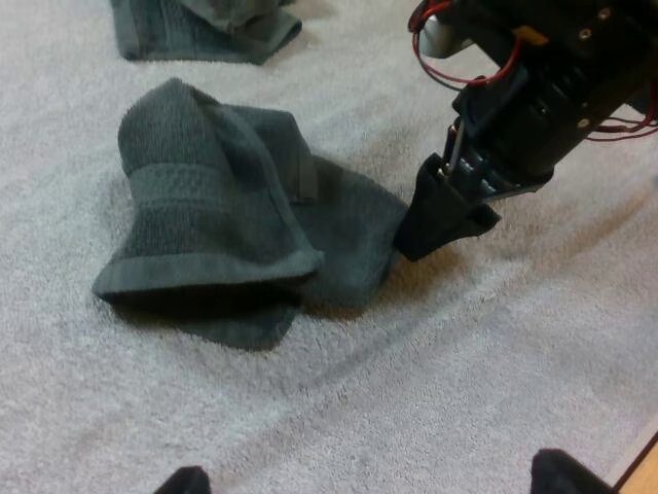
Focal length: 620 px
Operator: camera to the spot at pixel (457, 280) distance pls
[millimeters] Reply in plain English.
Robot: From the viewpoint of this photo, the spot at pixel (457, 280) is 437 mm away.
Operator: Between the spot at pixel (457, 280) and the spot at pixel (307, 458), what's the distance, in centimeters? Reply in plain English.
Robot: In the real scene, the spot at pixel (457, 280) and the spot at pixel (307, 458) are separated by 16.7 cm, point to point.
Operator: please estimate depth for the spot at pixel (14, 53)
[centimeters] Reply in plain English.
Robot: The spot at pixel (14, 53) has a depth from the camera of 49.3 cm.
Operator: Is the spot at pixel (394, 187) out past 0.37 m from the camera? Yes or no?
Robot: yes
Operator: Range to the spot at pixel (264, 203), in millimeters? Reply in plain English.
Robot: The camera sees the spot at pixel (264, 203) at a depth of 394 mm.
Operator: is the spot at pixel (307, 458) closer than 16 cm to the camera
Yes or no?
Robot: no
